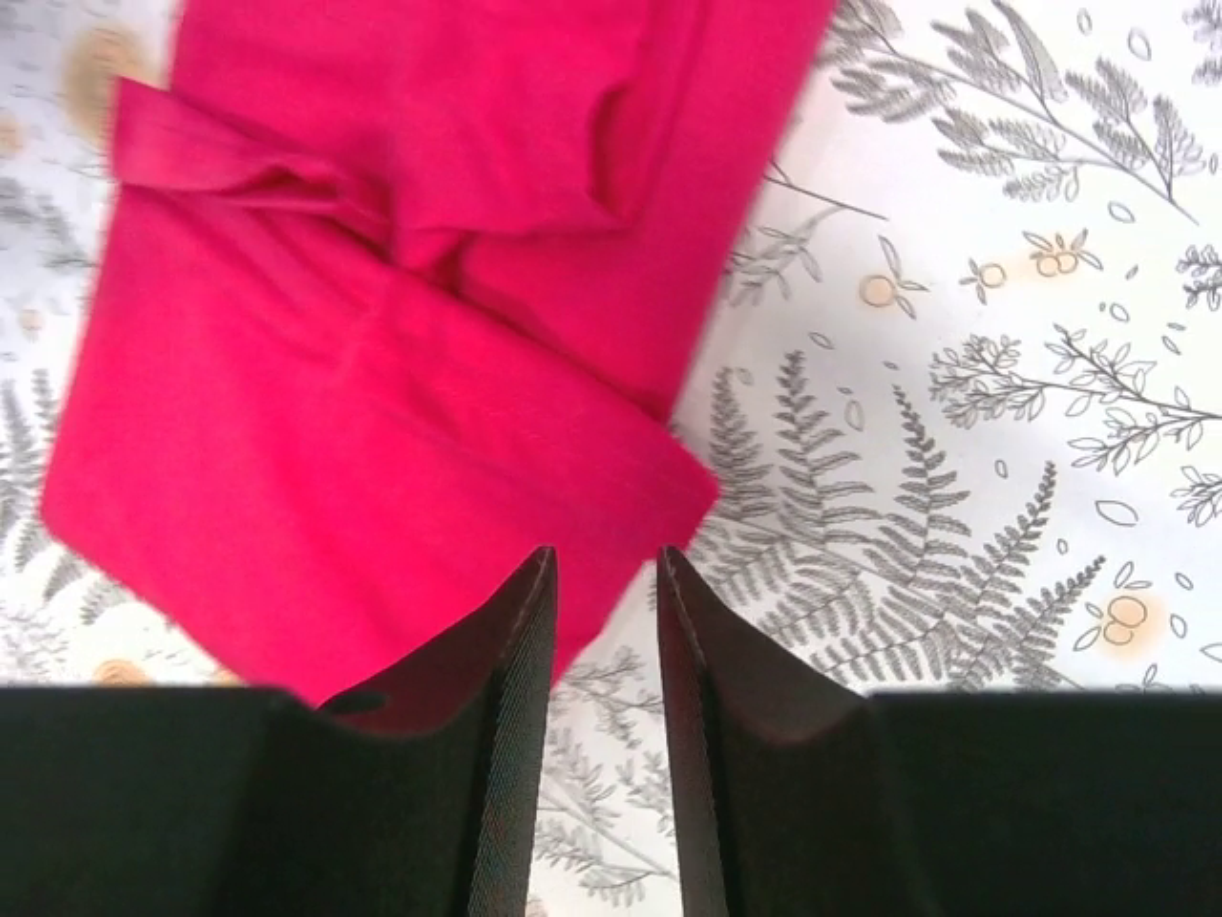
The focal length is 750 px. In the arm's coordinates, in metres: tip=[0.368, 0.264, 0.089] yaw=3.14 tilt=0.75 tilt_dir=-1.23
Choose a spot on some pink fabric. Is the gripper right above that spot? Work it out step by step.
Pink fabric: pixel (422, 237)
Where the gripper would land: (663, 509)
Gap right in the image ≈ -0.066 m
Gap up in the image ≈ 0.071 m
Image right, in the arm's axes = (cos(yaw), sin(yaw)) = (cos(3.14), sin(3.14)) = (-1.000, 0.002)
Image up, in the arm's axes = (-sin(yaw), cos(yaw)) = (-0.002, -1.000)
Move = gap right · image right + gap up · image up = -0.066 · (-1.000, 0.002) + 0.071 · (-0.002, -1.000) = (0.066, -0.071) m
Target = tip + move = (0.368, 0.264) + (0.066, -0.071) = (0.434, 0.193) m
Length of the move = √(0.066² + (-0.071)²) = 0.097 m
Lined up (within 0.02 m)? 0.097 ≥ 0.02, so no
